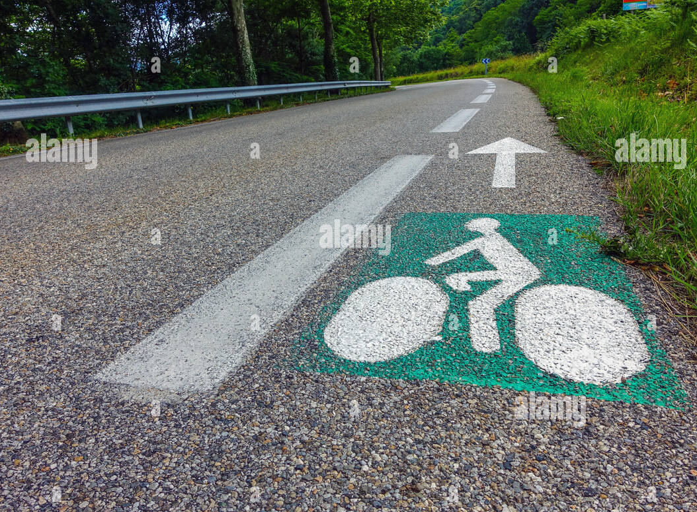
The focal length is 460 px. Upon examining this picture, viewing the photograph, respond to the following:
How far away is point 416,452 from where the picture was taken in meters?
1.32

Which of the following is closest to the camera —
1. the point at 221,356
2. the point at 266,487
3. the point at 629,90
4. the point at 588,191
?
the point at 266,487

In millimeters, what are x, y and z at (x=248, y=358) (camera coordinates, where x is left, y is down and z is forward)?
(393, 408, 1800)

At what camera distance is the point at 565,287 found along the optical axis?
2177mm

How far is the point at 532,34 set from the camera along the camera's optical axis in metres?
72.4

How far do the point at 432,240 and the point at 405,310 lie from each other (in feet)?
2.96

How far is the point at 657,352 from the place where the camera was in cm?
169

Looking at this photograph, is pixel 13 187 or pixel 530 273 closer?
pixel 530 273

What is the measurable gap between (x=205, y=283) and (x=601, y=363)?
75.3 inches

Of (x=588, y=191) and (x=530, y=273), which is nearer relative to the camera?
(x=530, y=273)

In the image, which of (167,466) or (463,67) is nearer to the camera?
(167,466)

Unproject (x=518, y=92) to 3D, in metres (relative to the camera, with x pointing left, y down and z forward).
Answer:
(-5.32, -5.10, 14.29)

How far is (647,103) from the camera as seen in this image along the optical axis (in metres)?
5.35

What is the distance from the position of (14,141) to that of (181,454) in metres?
10.5

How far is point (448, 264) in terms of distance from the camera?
250cm

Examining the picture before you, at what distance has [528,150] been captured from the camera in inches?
209

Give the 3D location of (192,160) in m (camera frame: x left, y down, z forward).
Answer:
(2.02, -1.23, 5.97)

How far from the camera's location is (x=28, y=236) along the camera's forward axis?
3.44m

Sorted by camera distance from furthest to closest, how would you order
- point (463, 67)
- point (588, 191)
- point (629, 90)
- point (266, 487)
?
point (463, 67) > point (629, 90) > point (588, 191) > point (266, 487)

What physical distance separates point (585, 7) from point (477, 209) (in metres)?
48.8

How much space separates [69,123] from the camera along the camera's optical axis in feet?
28.9

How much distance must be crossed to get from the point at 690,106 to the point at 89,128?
42.6ft

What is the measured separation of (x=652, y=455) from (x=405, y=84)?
180 feet
